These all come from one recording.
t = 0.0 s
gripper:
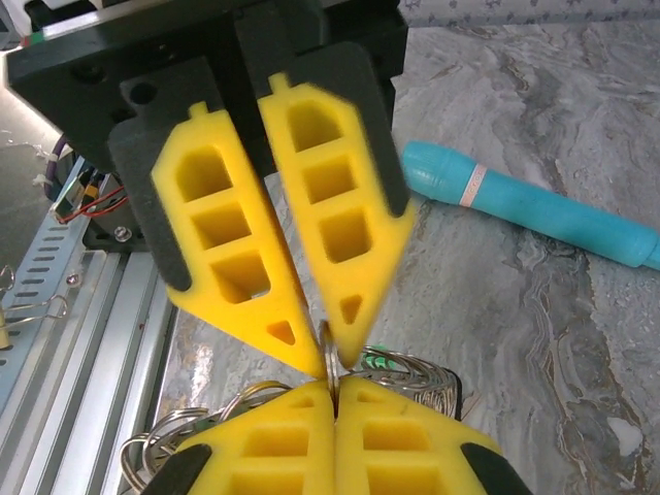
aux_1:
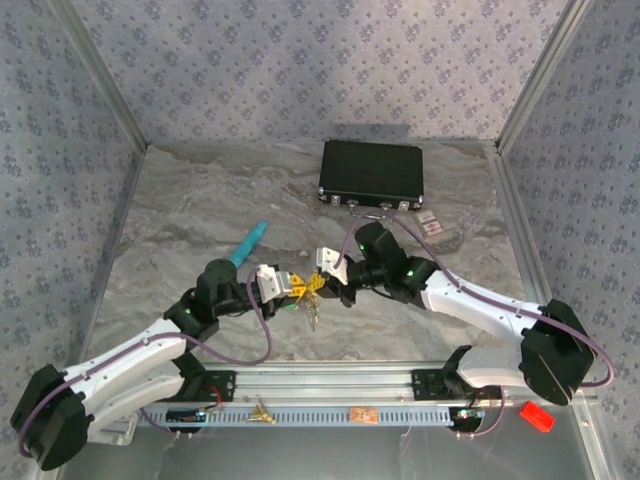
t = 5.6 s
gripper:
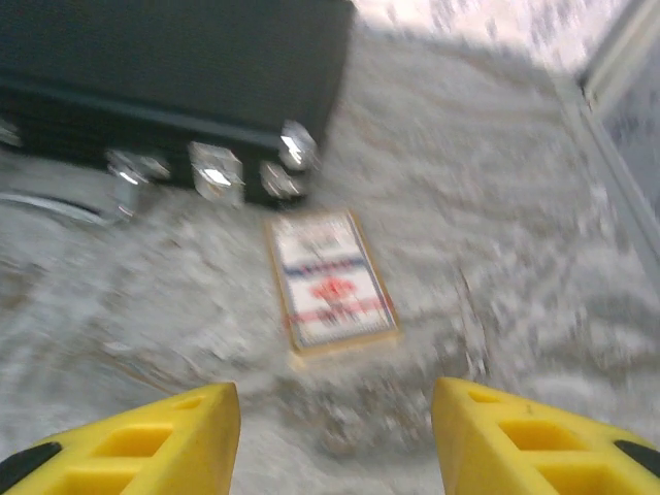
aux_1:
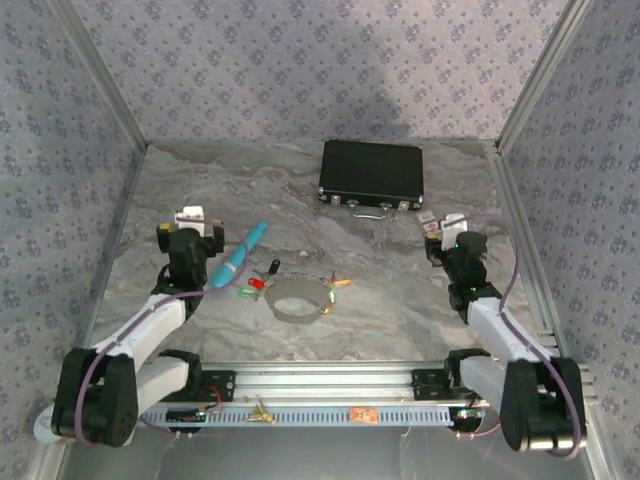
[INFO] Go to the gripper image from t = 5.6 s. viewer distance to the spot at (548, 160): 34.3cm
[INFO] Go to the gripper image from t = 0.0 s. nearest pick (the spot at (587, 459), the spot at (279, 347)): the spot at (279, 347)
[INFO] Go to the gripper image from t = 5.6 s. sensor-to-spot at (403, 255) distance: 26.1cm
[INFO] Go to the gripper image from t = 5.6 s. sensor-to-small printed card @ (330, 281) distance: 22.2cm
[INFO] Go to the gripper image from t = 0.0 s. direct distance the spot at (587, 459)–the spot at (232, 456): 25.8cm
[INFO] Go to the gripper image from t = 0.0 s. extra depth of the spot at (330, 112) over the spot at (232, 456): 2.6cm
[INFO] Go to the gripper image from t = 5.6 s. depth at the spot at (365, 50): 41.8cm
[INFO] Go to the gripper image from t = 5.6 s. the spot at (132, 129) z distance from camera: 22.5cm
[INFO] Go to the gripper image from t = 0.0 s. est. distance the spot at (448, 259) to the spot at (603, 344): 12.1cm
